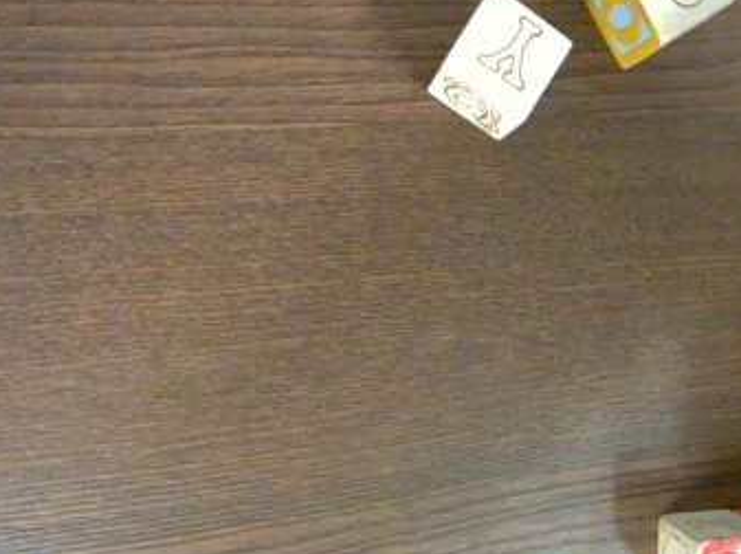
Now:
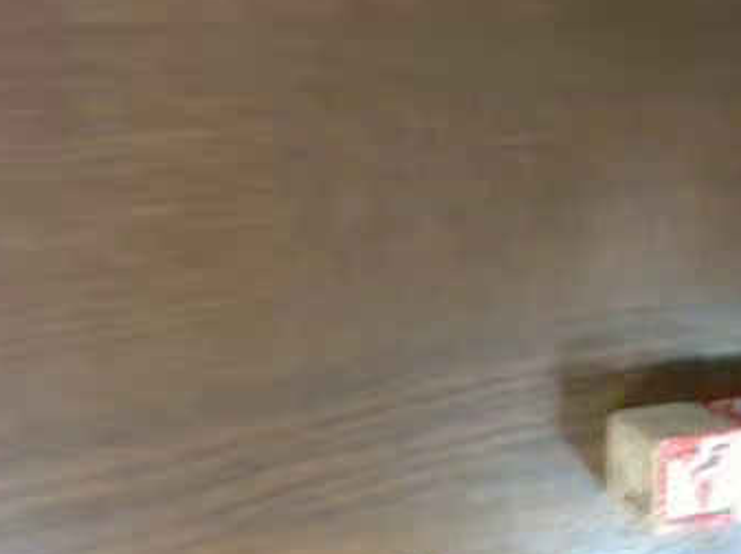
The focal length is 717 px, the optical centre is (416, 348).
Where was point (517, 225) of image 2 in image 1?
[582, 354]
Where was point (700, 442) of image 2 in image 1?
[738, 546]
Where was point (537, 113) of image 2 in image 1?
[600, 264]
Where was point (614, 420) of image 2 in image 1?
[663, 523]
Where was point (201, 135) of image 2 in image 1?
[330, 280]
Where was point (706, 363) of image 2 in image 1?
out of view
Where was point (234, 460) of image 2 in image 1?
[339, 544]
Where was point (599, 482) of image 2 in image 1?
out of view
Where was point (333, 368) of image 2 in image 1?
[425, 469]
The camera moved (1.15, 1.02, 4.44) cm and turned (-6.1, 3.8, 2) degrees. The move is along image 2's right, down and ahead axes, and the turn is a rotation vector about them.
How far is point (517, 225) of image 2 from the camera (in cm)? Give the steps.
In image 1: (582, 354)
Lens distortion: small
Corrected for the turn = (582, 354) rotated by (6.1, -3.8, -2) degrees = (532, 273)
Shift in y = 273 - 225 = 48 px
Pixels from centre = 273 - 348 = -75 px
Depth = (focal length * move down - pixels from centre * move ahead) / shift = (717 * 1.02 - (-75) * 4.44) / 48 = (731.34 - (-333)) / 48 = 1064.34 / 48 = 22.2 cm
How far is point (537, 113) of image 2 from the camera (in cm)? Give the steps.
In image 1: (600, 264)
Lens distortion: small
Corrected for the turn = (600, 264) rotated by (6.1, -3.8, -2) degrees = (549, 182)
Shift in y = 182 - 113 = 69 px
Pixels from centre = 182 - 348 = -166 px
Depth = (focal length * move down - pixels from centre * move ahead) / shift = (717 * 1.02 - (-166) * 4.44) / 69 = (731.34 - (-737.04)) / 69 = 1468.38 / 69 = 21.3 cm
